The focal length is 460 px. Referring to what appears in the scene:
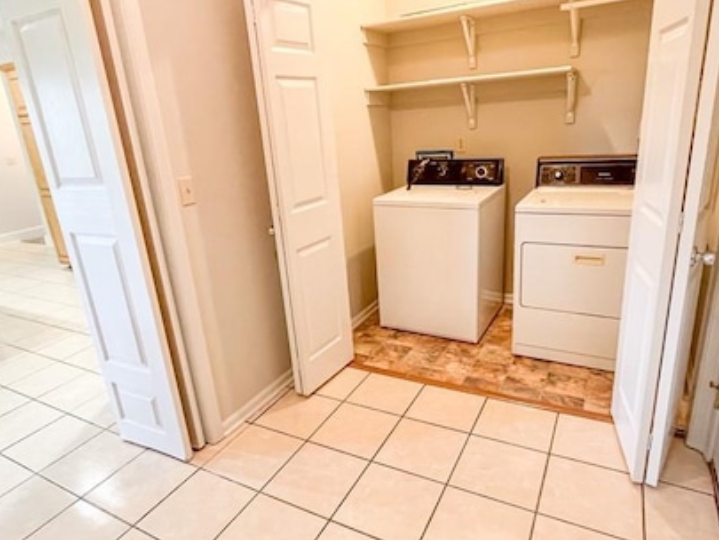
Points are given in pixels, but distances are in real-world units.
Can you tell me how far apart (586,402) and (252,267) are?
1.68 metres

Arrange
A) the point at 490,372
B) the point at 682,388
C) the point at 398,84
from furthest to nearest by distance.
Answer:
the point at 398,84
the point at 490,372
the point at 682,388

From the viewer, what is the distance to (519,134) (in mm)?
2895

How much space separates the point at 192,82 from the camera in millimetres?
1739

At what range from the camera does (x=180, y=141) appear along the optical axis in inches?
67.3

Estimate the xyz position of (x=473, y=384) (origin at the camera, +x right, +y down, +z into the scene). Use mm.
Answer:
(577, 580, 2314)

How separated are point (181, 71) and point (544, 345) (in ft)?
7.10

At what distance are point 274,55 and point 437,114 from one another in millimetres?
1544

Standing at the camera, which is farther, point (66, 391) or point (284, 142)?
point (66, 391)

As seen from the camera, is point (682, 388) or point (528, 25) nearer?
point (682, 388)

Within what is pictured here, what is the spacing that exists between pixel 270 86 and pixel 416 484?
1.67m

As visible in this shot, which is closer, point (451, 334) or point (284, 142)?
point (284, 142)

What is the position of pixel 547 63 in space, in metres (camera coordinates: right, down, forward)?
(1.12, -1.23, 2.70)

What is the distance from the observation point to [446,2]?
2867 mm

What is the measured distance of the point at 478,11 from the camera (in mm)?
2585

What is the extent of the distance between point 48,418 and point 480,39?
3.26m

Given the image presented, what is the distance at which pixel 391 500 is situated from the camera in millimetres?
1670

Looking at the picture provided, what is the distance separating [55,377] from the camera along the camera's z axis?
109 inches

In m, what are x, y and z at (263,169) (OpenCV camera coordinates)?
(-0.45, -0.47, 2.12)

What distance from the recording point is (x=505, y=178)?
2950 millimetres

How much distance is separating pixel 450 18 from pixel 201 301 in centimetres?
218

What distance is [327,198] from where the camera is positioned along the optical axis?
2258 mm

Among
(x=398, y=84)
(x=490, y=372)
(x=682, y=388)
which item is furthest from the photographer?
(x=398, y=84)
